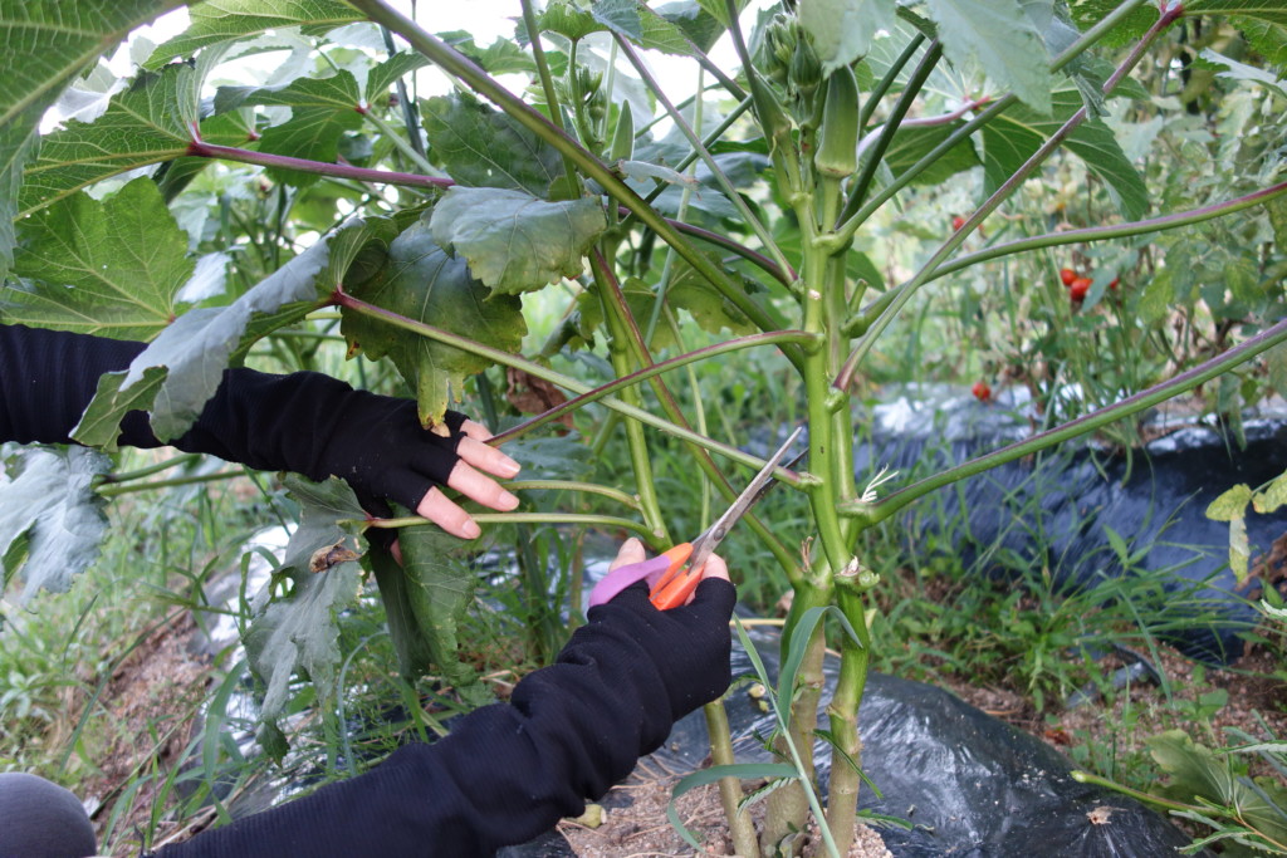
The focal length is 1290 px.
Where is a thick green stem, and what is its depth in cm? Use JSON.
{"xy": [683, 422], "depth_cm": 84.7}
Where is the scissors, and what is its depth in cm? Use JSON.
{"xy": [690, 554], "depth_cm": 78.3}
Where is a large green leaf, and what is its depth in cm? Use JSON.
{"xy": [221, 337], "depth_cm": 68.5}
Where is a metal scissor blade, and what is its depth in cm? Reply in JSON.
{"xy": [740, 504], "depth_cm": 76.9}
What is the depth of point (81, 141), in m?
0.876
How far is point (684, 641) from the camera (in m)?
0.740
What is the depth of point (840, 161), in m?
0.752
